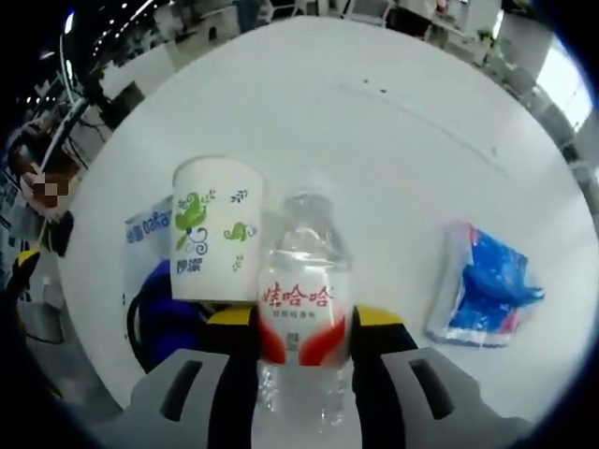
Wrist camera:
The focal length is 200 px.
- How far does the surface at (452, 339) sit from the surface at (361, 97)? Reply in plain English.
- The real-world distance between the surface at (361, 97) and the surface at (452, 339) is approximately 28.5 centimetres.
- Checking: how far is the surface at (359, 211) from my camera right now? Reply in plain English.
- From the viewpoint of this photo, the surface at (359, 211) is 15.8 centimetres away.
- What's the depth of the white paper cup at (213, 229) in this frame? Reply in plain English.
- The scene depth at the white paper cup at (213, 229) is 8.8 centimetres.
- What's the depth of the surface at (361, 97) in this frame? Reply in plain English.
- The camera sees the surface at (361, 97) at a depth of 21.7 centimetres.
